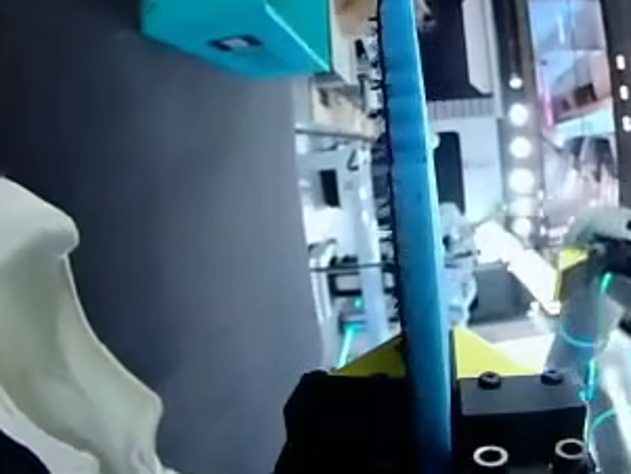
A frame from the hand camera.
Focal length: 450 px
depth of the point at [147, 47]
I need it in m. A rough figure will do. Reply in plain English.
0.4 meters or so.
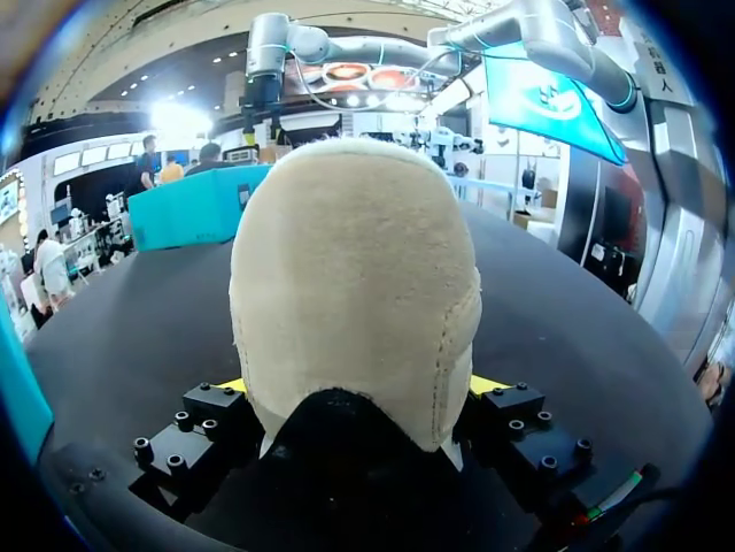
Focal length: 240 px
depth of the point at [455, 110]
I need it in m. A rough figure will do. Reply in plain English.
4.5 meters or so.
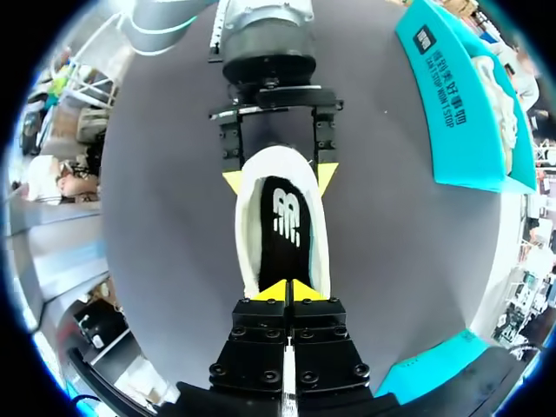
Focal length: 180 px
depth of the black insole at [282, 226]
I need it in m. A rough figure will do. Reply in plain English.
0.2 meters or so.
